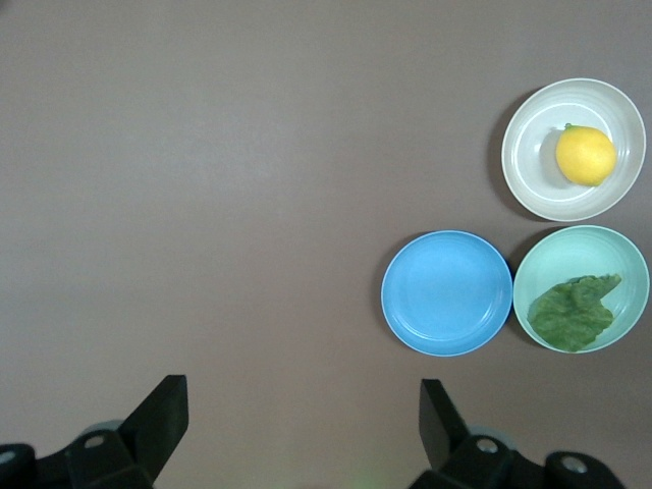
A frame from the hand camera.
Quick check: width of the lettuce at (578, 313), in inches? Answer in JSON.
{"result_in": 4.8}
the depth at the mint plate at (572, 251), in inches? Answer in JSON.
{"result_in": 23.1}
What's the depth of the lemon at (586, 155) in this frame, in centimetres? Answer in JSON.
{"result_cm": 51.9}
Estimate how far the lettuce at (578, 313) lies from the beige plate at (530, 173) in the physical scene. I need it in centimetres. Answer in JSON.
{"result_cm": 22.2}
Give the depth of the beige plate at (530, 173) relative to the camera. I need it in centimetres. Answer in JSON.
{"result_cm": 57.5}
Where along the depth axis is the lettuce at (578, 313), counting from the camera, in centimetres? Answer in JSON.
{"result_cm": 58.9}
